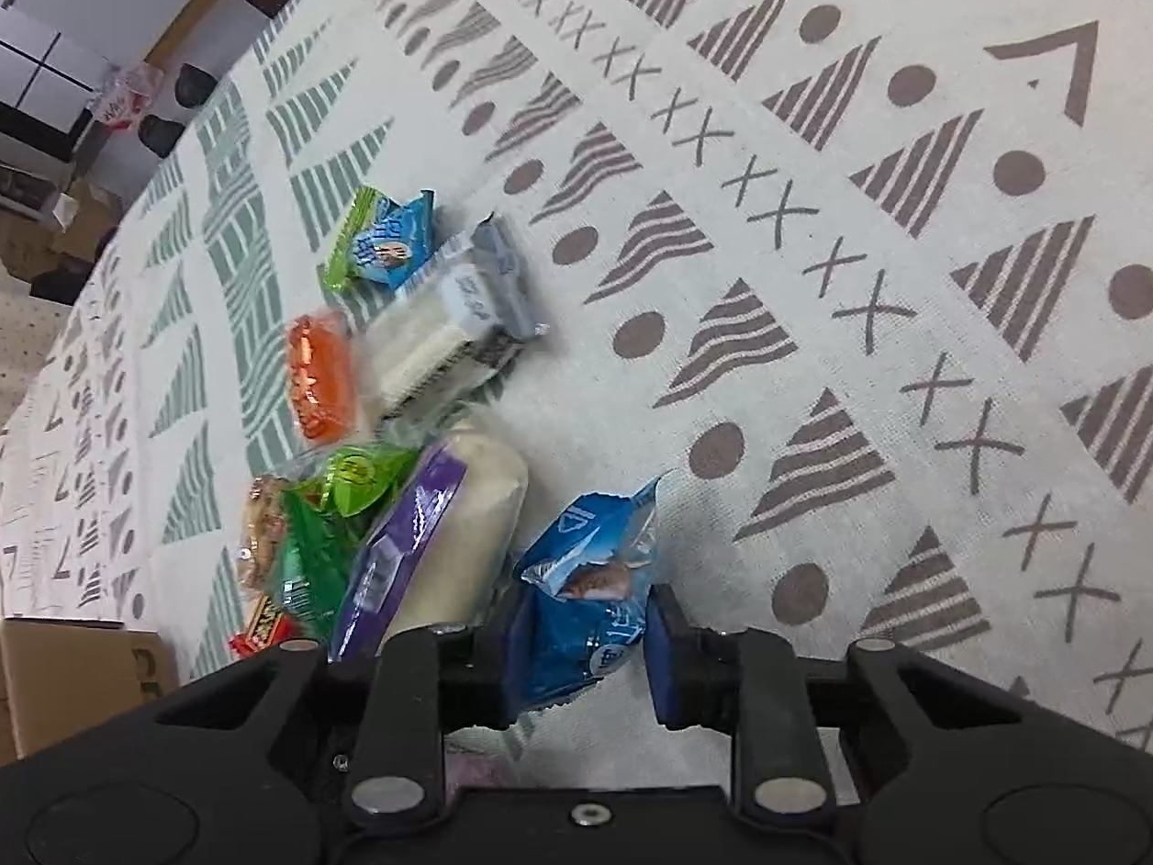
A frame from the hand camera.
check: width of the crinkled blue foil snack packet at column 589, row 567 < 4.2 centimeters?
Yes
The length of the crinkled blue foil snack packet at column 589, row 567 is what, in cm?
3.9
